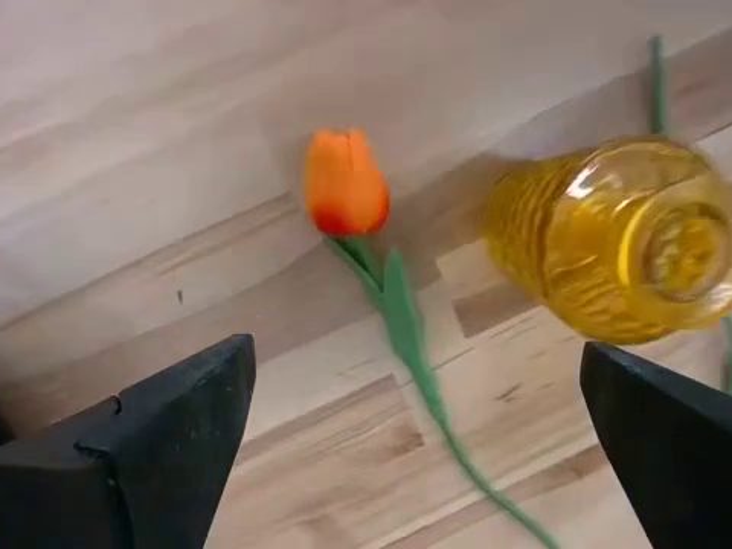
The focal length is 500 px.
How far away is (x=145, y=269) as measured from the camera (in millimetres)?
223

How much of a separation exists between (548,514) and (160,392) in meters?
0.261

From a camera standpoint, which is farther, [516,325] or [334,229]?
[516,325]

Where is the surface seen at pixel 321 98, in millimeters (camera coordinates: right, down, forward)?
(-19, -77, 216)

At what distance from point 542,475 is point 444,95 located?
204 mm

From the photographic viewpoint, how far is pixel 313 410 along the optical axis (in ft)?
0.799

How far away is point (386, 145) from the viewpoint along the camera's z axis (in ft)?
0.732

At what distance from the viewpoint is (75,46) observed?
203mm

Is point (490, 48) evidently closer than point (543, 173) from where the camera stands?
No

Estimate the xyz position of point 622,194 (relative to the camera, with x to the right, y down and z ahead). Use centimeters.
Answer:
(8.0, -2.5, 15.1)

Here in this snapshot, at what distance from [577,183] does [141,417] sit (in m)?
0.144

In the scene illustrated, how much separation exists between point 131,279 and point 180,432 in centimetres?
16.8

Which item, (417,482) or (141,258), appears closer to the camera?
(141,258)

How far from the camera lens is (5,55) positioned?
0.201 meters

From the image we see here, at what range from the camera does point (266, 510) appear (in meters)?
0.250

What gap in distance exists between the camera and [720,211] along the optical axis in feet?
0.479

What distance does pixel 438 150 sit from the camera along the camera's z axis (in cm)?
22.6

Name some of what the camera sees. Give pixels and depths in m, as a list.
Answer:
- orange tulip (345, 182): 0.190 m
- yellow vase (627, 237): 0.144 m
